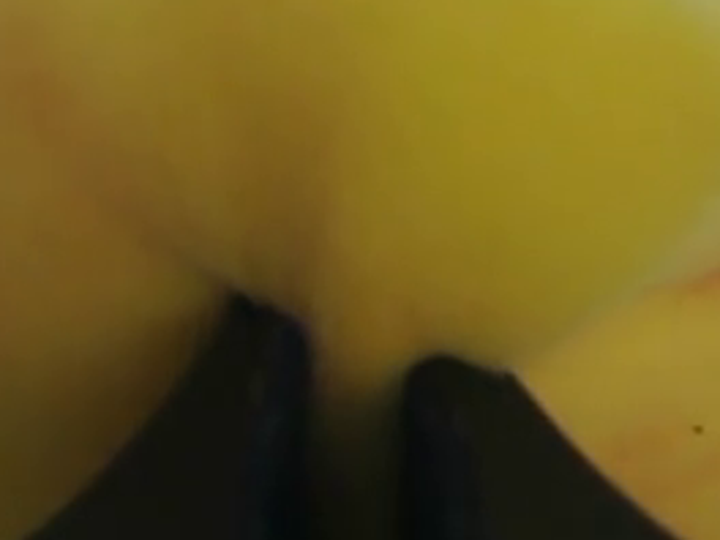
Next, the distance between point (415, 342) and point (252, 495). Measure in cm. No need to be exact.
3 cm
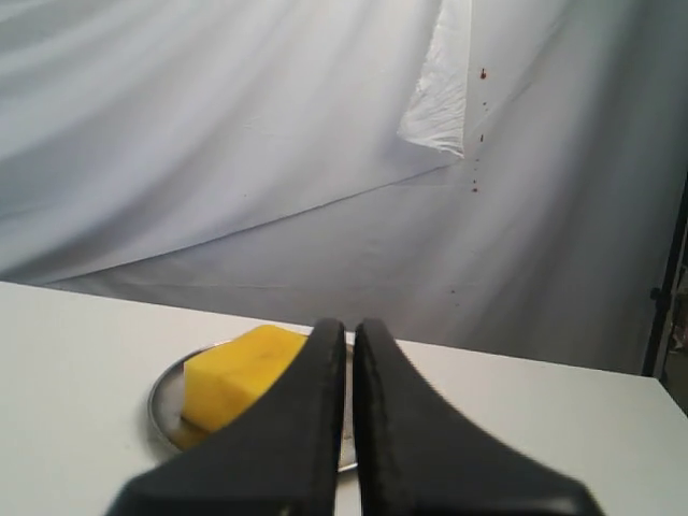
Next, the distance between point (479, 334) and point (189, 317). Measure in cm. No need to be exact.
77 cm
